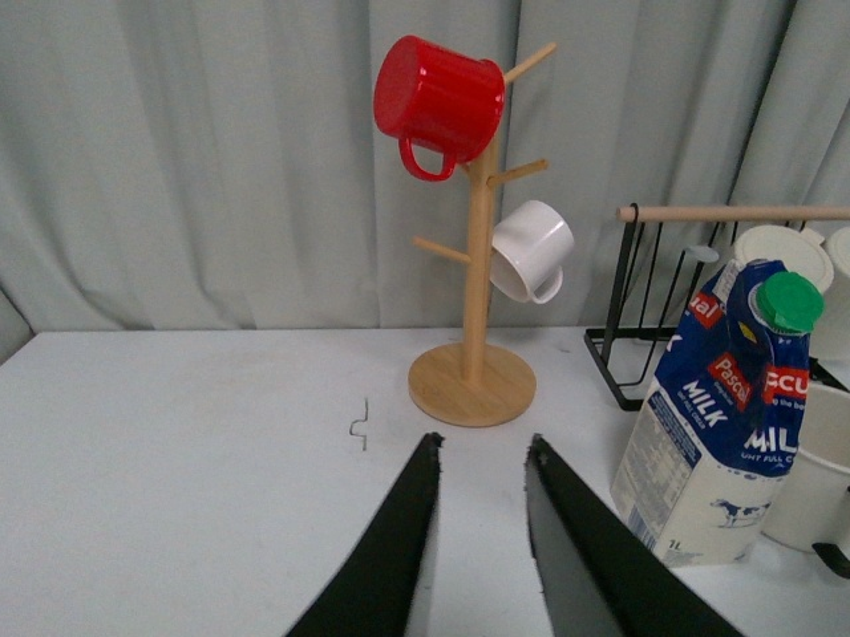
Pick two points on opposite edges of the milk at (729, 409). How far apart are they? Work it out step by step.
Physical span ≈ 9.4 cm
Edge pixels: (652, 380), (799, 436)
Span in the image = sqrt((799 - 652)^2 + (436 - 380)^2) = 157 px
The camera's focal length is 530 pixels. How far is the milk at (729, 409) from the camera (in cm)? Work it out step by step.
Distance from the camera = focal length * physical span / span in the image = 530 * 9.4 / 157 = 31.7 cm
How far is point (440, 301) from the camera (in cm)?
59.1
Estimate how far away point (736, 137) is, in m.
0.501
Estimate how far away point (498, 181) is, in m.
0.401
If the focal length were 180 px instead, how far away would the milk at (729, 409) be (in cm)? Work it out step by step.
Distance from the camera = focal length * physical span / span in the image = 180 * 9.4 / 157 = 10.8 cm
